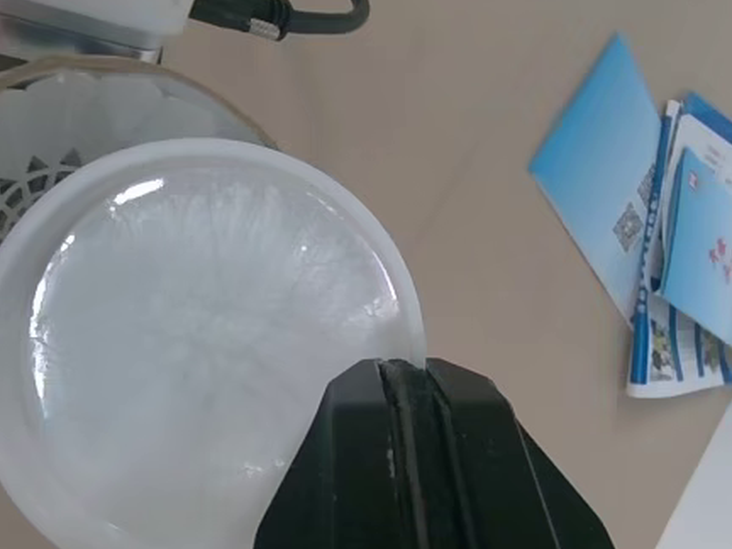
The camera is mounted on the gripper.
From this vantage point, how far off is the surface at (729, 539)?
Answer:
49.8 centimeters
Compare the depth of the translucent round lid at (185, 358) and the surface at (627, 134). Which is farther?
Answer:
the surface at (627, 134)
Tell me the distance between the camera and the surface at (232, 224).
Answer:
10.7 centimeters
The surface at (216, 363) vs the surface at (361, 460): is the first one farther from the camera? Yes or no?
Answer:
yes
